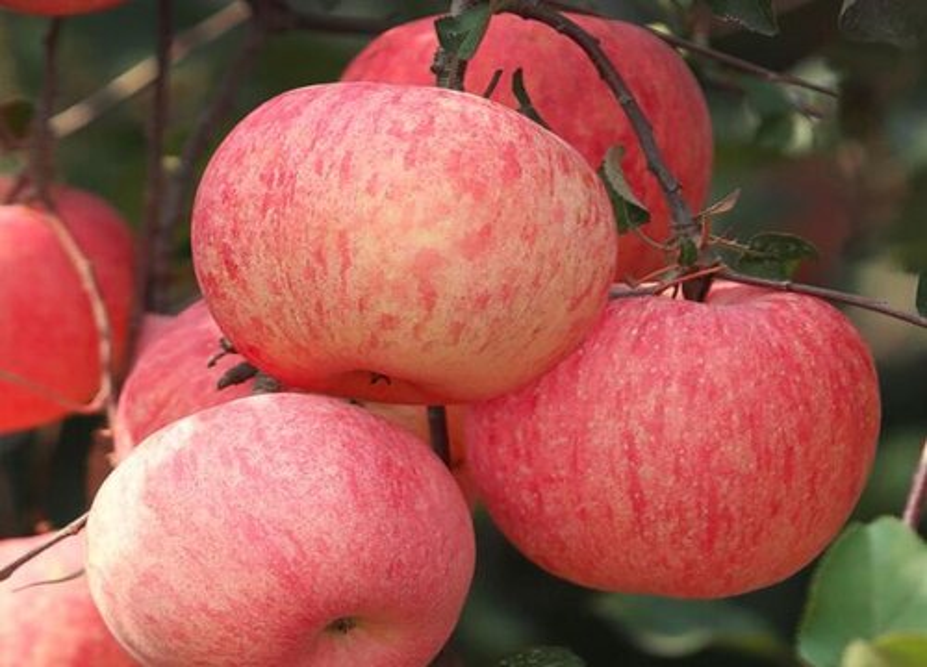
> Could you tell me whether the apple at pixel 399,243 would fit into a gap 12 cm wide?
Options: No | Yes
Yes
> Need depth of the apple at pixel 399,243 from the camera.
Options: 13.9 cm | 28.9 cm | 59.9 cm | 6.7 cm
59.9 cm
